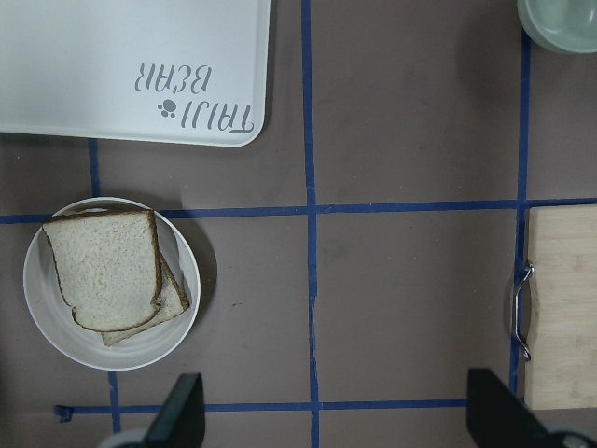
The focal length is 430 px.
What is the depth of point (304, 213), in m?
0.494
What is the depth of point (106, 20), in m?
0.468
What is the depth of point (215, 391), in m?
0.526
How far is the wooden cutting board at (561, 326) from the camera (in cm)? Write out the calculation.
Real size ≈ 23.7 cm
Endpoints: (561, 206), (561, 408)
Size in pixels = 408 - 206 = 202 px
Depth = focal length × real size / size in pixels = 430 × 23.7 / 202 = 50.5 cm
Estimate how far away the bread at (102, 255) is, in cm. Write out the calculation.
Real size ≈ 13.6 cm
Endpoints: (97, 212), (113, 330)
Size in pixels = √((113 - 97)² + (330 - 212)²) = 119 px
Depth = focal length × real size / size in pixels = 430 × 13.6 / 119 = 49.1 cm
